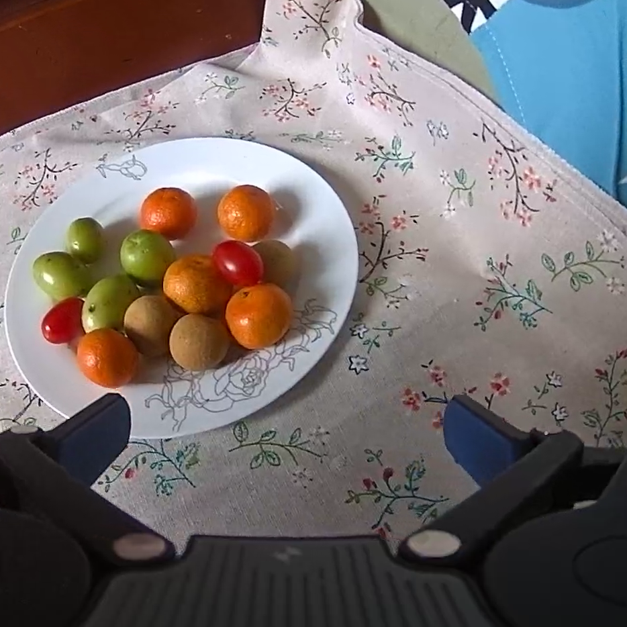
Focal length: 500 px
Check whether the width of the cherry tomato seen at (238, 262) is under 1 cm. Nope.
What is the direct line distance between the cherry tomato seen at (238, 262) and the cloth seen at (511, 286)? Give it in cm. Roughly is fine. ~15 cm
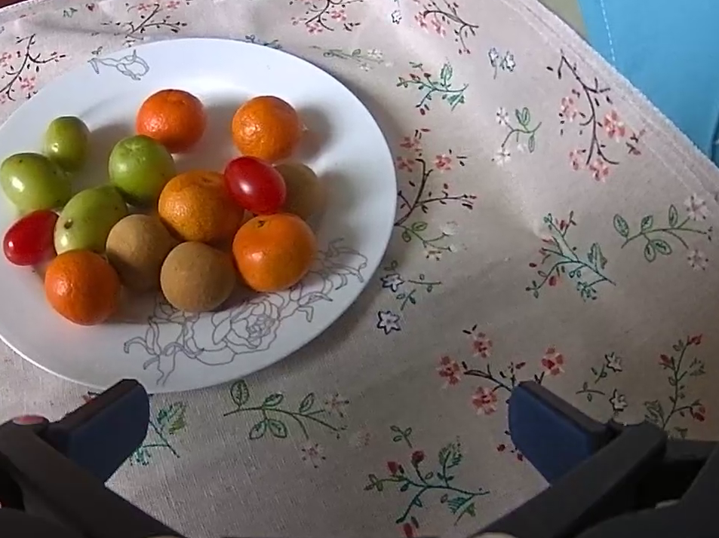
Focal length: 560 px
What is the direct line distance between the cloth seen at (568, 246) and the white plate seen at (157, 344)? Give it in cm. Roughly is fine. ~19 cm
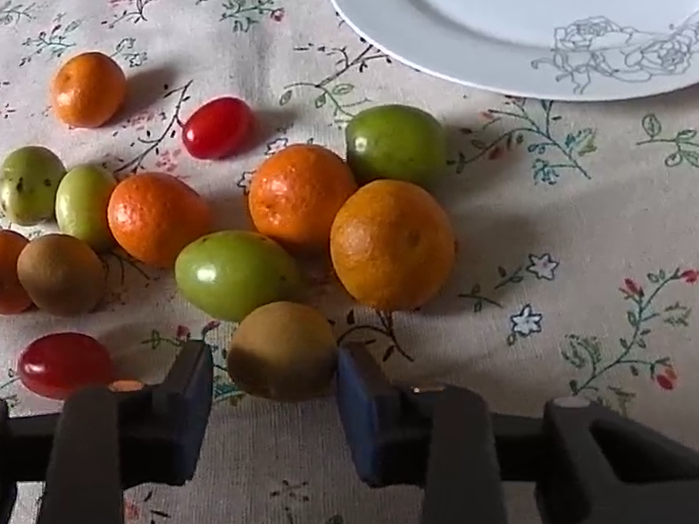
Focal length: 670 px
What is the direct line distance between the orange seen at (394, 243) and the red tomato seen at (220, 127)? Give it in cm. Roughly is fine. ~9 cm
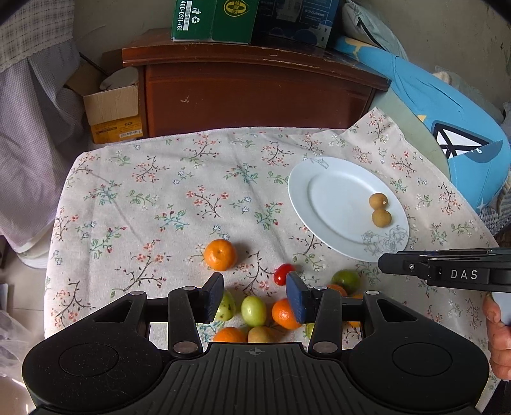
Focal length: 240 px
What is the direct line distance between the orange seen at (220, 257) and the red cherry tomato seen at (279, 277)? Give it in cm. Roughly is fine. ~6 cm
